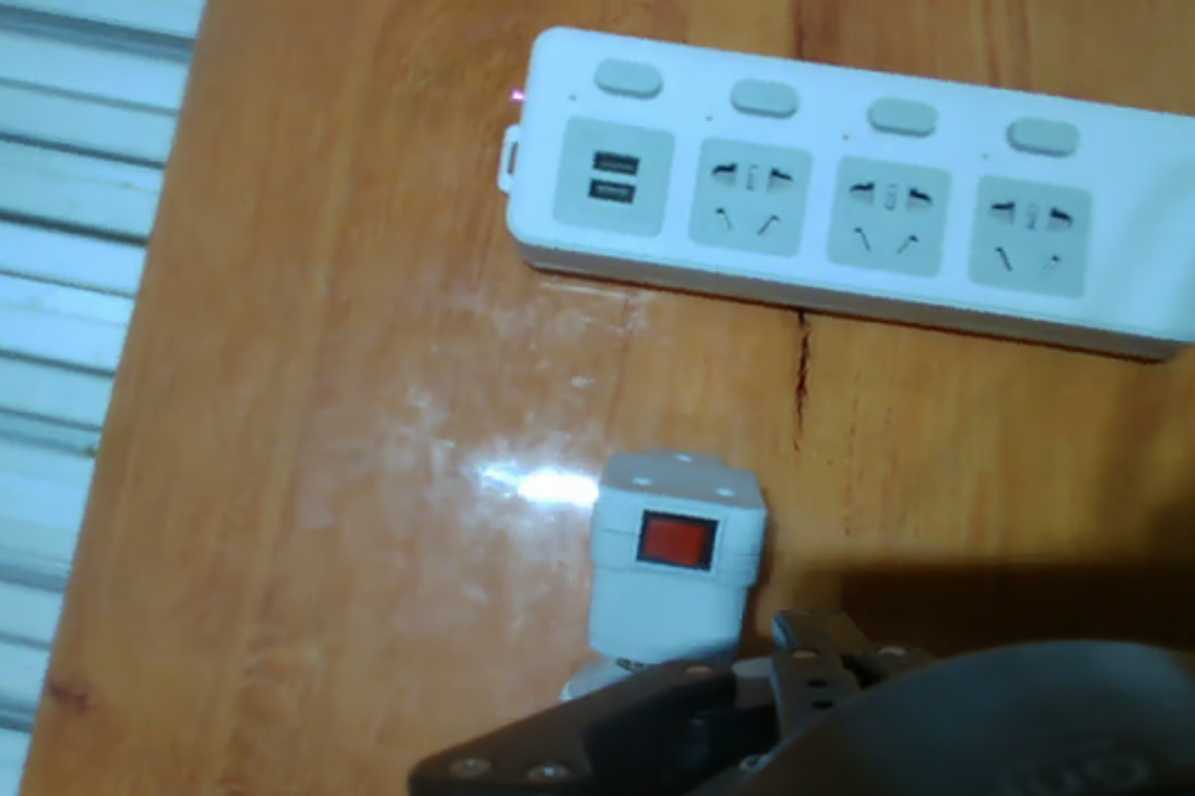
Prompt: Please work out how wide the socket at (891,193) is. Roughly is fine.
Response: About 3 cm

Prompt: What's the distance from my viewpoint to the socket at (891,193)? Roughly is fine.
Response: About 31 cm

